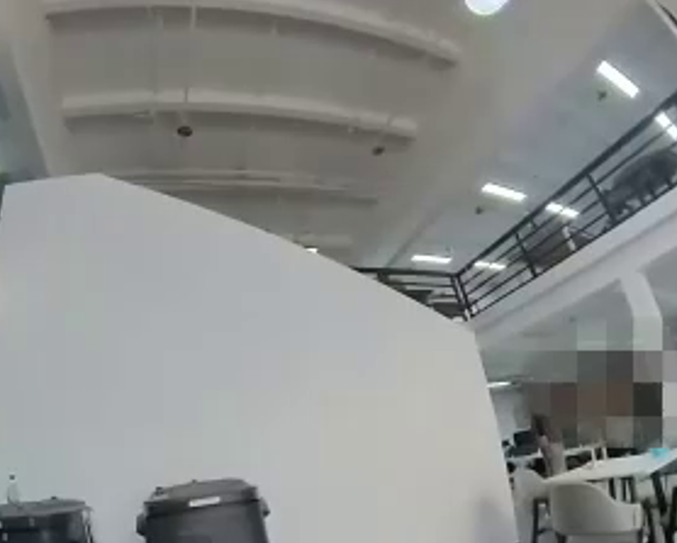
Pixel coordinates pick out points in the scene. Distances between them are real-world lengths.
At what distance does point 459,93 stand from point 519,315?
3337 mm

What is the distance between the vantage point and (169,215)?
2648 millimetres

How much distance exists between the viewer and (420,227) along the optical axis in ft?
22.65

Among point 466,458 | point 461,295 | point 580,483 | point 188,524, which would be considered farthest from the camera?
point 461,295

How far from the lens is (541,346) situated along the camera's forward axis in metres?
5.95

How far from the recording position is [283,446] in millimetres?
2057

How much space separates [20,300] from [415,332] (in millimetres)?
2929

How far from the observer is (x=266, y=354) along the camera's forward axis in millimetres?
2350

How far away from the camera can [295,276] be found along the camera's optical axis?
280.2cm

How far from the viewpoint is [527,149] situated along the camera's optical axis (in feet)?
19.78

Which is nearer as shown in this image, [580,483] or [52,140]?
[580,483]

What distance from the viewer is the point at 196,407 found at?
195.7 cm

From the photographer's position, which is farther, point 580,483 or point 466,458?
point 466,458

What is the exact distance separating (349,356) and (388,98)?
474.2 centimetres

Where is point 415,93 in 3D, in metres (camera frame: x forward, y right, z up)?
(6.009, 1.232, 2.770)

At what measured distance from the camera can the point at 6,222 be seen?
212.3 centimetres

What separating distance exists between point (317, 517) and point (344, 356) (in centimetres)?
112.5

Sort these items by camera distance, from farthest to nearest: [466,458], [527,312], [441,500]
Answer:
[527,312], [466,458], [441,500]

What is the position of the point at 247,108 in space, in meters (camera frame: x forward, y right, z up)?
(5.121, -1.146, 2.295)

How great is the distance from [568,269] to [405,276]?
2254mm

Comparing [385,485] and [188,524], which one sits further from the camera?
[385,485]

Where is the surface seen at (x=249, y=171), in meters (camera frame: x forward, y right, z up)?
(6.136, -1.382, 1.676)

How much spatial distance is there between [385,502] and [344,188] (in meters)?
5.51
